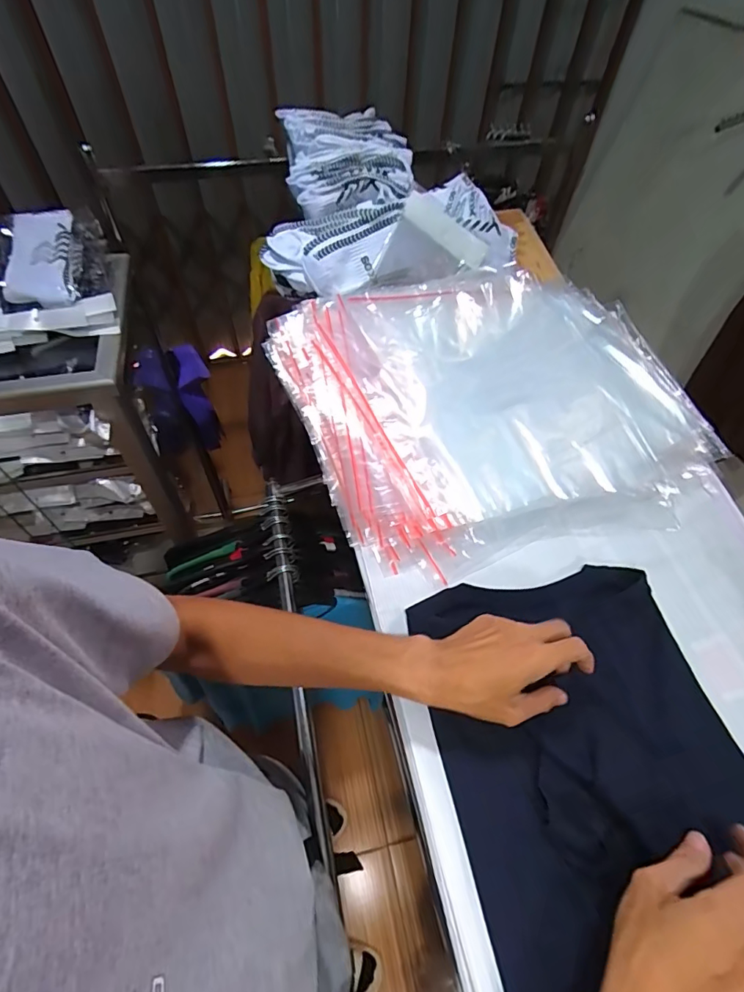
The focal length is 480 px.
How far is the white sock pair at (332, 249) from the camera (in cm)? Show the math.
Opposite edges: (260, 256), (399, 220)
True size: about 19.5 cm
Size in pixels = sqrt((399 - 260)^2 + (256 - 220)^2) = 144 px
Distance = focal length * true size / size in pixels = 480 * 19.5 / 144 = 65.0 cm
